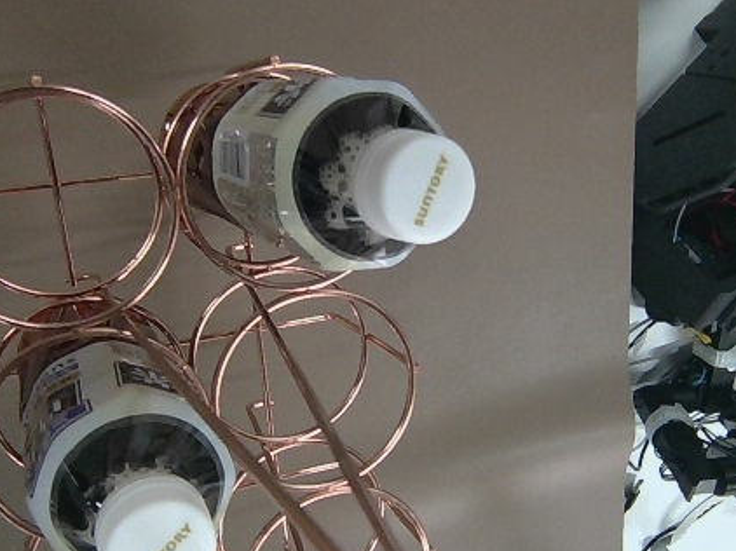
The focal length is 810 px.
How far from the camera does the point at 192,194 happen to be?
1.336ft

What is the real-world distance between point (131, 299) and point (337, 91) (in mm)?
236

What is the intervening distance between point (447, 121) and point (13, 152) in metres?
0.252

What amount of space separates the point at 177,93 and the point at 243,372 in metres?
0.177

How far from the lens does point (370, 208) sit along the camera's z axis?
9.90 inches

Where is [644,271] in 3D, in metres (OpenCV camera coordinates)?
(0.224, -0.003, 0.660)

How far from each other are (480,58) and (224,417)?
0.916ft

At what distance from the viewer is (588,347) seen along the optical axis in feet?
1.950

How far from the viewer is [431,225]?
0.252 meters

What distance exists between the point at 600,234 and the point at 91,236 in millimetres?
336

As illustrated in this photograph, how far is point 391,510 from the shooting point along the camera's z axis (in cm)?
59.0

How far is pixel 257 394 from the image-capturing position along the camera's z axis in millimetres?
527

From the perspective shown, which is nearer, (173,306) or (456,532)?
(173,306)

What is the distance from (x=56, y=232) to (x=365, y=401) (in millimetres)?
227

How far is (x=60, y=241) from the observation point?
460 mm

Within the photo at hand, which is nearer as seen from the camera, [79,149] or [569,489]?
[79,149]

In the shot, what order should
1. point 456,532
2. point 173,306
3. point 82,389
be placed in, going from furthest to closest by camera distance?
point 456,532, point 173,306, point 82,389

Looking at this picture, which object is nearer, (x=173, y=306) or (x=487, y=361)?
(x=173, y=306)

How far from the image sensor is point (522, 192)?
53.8cm

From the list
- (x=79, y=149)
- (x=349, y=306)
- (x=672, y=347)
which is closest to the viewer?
(x=79, y=149)

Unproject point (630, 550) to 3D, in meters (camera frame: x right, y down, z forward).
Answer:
(0.277, 0.290, 0.847)

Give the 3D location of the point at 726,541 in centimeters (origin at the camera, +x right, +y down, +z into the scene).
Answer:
(39.9, 29.6, 89.5)

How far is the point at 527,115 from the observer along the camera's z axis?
522 mm
